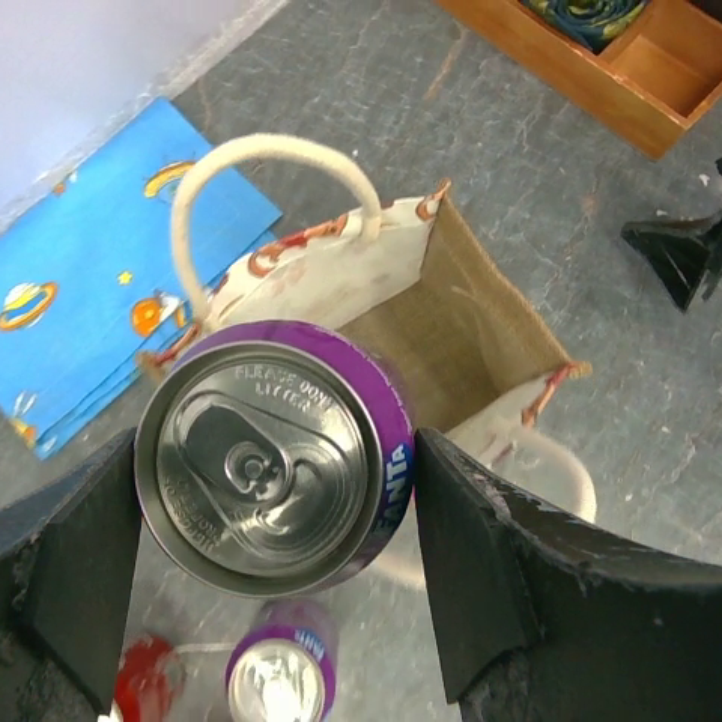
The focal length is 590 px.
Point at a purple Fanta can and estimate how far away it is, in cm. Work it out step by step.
Position in the image: (274, 436)
Opposite edges: (136, 458), (411, 458)
Apparent size = 411 − 136 = 275 px
True size ≈ 6.0 cm
Depth = focal length × true size / apparent size = 590 × 6.0 / 275 = 12.9 cm
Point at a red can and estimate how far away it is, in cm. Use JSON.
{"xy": [151, 680], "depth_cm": 37.7}
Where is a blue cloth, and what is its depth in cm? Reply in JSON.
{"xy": [41, 315], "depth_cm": 49.6}
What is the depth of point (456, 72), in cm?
52.2
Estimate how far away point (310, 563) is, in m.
0.125
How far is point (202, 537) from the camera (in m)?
0.128
